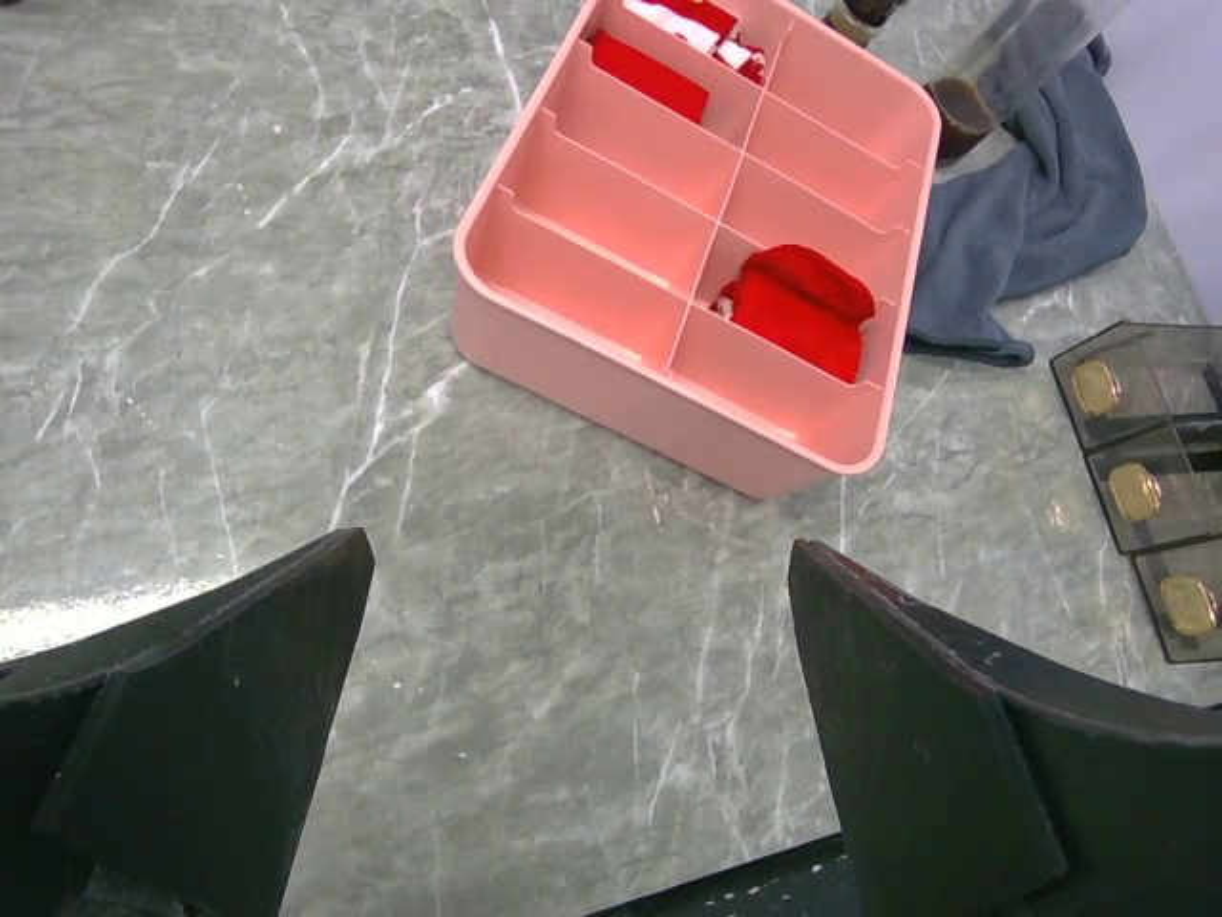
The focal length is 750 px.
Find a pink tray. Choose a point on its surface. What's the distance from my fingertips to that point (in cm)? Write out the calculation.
Where the fingertips would meet: at (578, 552), depth: about 14.9 cm
Pink tray: at (617, 211), depth: about 43.3 cm
Forward = object depth - fingertip depth = 43.3 - 14.9 = 28.4 cm
Right of the fingertips: about 1.1 cm
Down from the fingertips: about -16.4 cm
Total distance = sqrt(forward^2 + right^2 + down^2) = sqrt(28.4^2 + 1.1^2 + (-16.4)^2) = 32.8 cm
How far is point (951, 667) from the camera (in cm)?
8.2
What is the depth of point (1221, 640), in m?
0.493
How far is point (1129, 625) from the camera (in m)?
0.517
